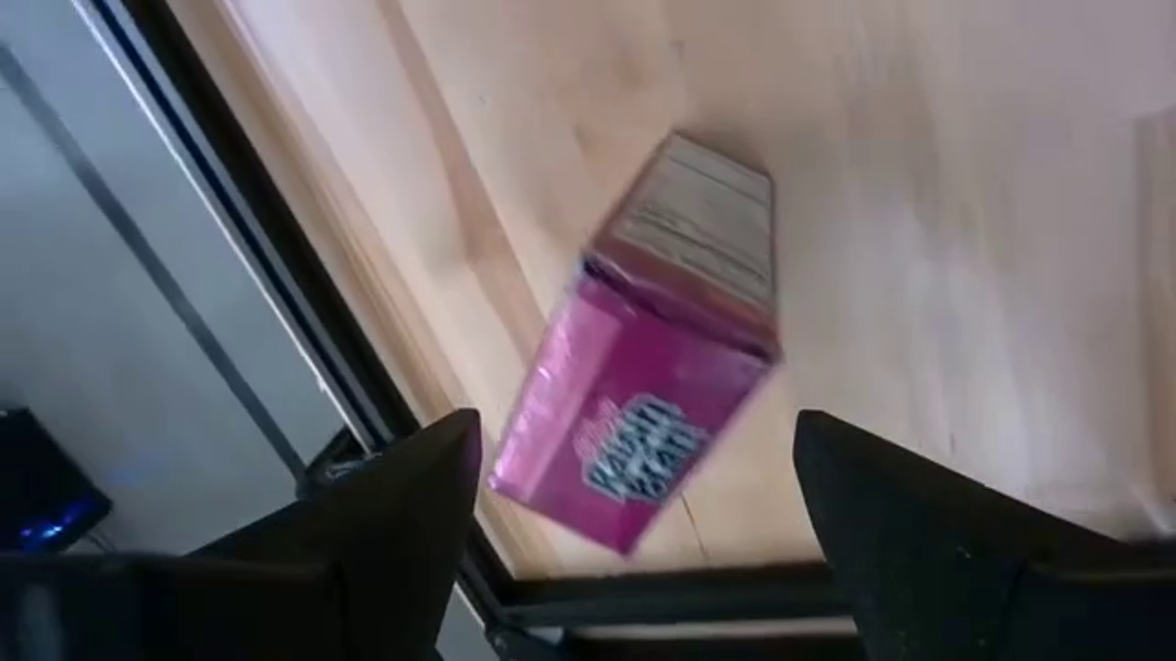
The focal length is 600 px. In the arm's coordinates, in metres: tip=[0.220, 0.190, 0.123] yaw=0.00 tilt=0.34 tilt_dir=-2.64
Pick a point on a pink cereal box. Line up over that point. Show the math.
Pink cereal box: at (644, 393)
Going straight down, the gripper lands at: (661, 400)
Offset right in the image ≈ -0.004 m
Offset up in the image ≈ 0.001 m
Image right, in the arm's axes = (cos(yaw), sin(yaw)) = (cos(0.00), sin(0.00)) = (1.000, 0.000)
Image up, in the arm's axes = (-sin(yaw), cos(yaw)) = (0.000, 1.000)
Move = offset right × image right + offset up × image up = -0.004 × (1.000, 0.000) + 0.001 × (0.000, 1.000) = (-0.004, 0.001) m
Target = tip + move = (0.220, 0.190) + (-0.004, 0.001) = (0.216, 0.191) m
Length of the move = √((-0.004)² + 0.001²) = 0.004 m
Lined up already (within 0.02 m)? 0.004 < 0.02, so yes
